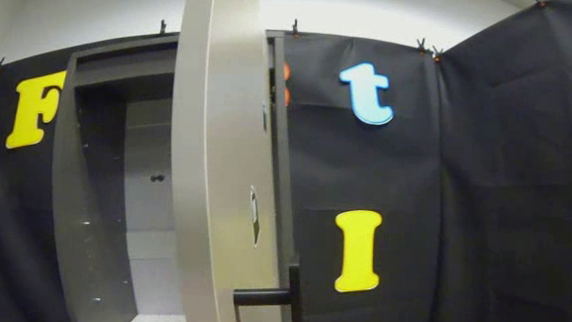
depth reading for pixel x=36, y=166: 80 centimeters
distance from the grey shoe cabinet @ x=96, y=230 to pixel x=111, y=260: 9 centimeters
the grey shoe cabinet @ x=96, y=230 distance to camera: 53 centimeters
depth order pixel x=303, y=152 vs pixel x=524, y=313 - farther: Pixel x=303, y=152
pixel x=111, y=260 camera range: 57 centimeters
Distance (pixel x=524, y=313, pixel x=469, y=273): 25 centimeters
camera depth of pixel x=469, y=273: 80 centimeters
